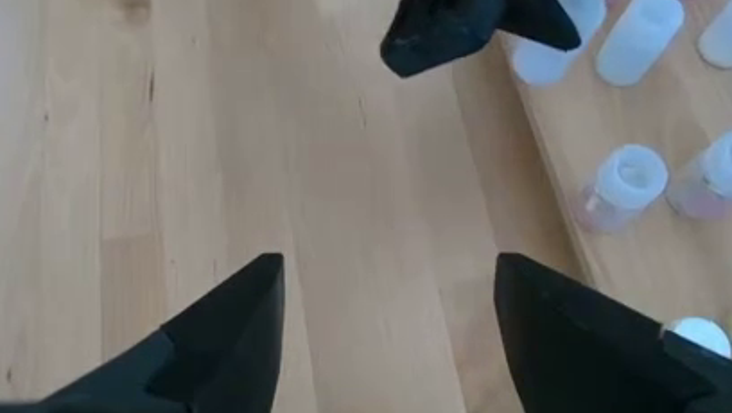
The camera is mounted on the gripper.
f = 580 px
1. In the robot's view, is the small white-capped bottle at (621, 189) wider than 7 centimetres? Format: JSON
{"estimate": false}
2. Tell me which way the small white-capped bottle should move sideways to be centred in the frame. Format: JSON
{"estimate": "left"}
